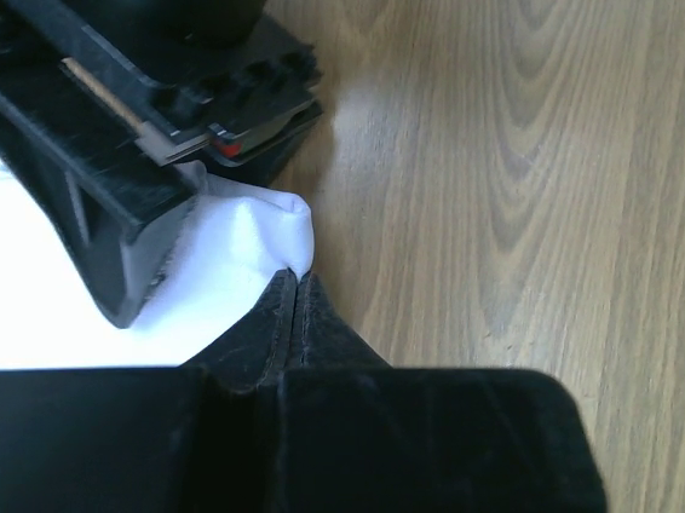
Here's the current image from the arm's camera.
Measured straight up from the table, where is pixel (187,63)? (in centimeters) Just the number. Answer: 9.0
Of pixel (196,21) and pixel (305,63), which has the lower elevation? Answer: pixel (305,63)
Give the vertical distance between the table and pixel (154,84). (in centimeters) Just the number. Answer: 10.0
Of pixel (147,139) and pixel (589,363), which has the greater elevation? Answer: pixel (147,139)
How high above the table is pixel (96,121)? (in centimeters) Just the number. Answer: 8.9
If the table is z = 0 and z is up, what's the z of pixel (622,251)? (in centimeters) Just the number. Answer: 0.0
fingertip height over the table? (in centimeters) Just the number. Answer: 5.3
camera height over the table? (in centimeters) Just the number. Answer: 20.0
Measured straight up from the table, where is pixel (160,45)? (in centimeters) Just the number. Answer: 9.3
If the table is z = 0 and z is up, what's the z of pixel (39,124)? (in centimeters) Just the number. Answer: 9.6
